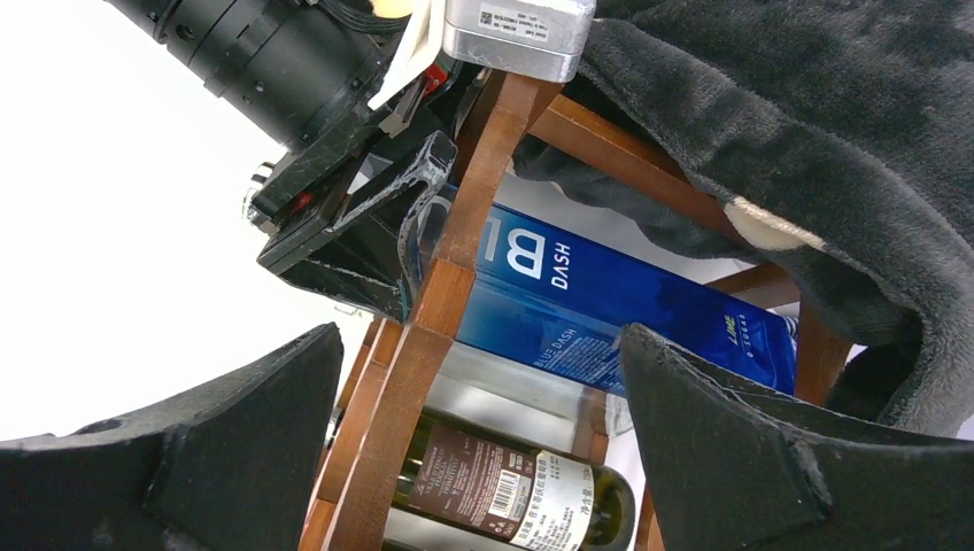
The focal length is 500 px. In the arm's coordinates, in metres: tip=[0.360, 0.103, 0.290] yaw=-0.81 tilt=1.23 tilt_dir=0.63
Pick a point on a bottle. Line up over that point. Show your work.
Bottle: at (546, 502)
Where the gripper would land: (357, 399)
Error right in the picture ≈ 0.121 m
Error up in the picture ≈ -0.071 m
Picture right, in the arm's axes = (cos(yaw), sin(yaw)) = (cos(-0.81), sin(-0.81)) = (0.689, -0.724)
Picture up, in the arm's axes = (-sin(yaw), cos(yaw)) = (0.724, 0.689)
Move = error right * picture right + error up * picture up = 0.121 * (0.689, -0.724) + (-0.071) * (0.724, 0.689) = (0.032, -0.137) m
Target = tip + move = (0.360, 0.103) + (0.032, -0.137) = (0.392, -0.034) m
Length of the move = sqrt(0.032^2 + (-0.137)^2) = 0.141 m
Lined up before moving (within 0.02 m)? 0.141 >= 0.02, so no
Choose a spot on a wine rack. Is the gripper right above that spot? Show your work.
Wine rack: at (522, 106)
Where the gripper would land: (357, 399)
Error right in the picture ≈ 0.024 m
Error up in the picture ≈ 0.100 m
Picture right, in the arm's axes = (cos(yaw), sin(yaw)) = (cos(-0.81), sin(-0.81)) = (0.689, -0.724)
Picture up, in the arm's axes = (-sin(yaw), cos(yaw)) = (0.724, 0.689)
Move = error right * picture right + error up * picture up = 0.024 * (0.689, -0.724) + 0.100 * (0.724, 0.689) = (0.089, 0.052) m
Target = tip + move = (0.360, 0.103) + (0.089, 0.052) = (0.449, 0.155) m
Length of the move = sqrt(0.089^2 + 0.052^2) = 0.103 m
Lined up (within 0.02 m)? 0.103 >= 0.02, so no
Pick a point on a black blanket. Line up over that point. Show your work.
Black blanket: at (803, 98)
Where the gripper would land: (357, 399)
Error right in the picture ≈ 0.130 m
Error up in the picture ≈ 0.102 m
Picture right, in the arm's axes = (cos(yaw), sin(yaw)) = (cos(-0.81), sin(-0.81)) = (0.689, -0.724)
Picture up, in the arm's axes = (-sin(yaw), cos(yaw)) = (0.724, 0.689)
Move = error right * picture right + error up * picture up = 0.130 * (0.689, -0.724) + 0.102 * (0.724, 0.689) = (0.163, -0.024) m
Target = tip + move = (0.360, 0.103) + (0.163, -0.024) = (0.523, 0.079) m
Length of the move = sqrt(0.163^2 + (-0.024)^2) = 0.165 m
Lined up before moving (within 0.02 m)? 0.165 >= 0.02, so no
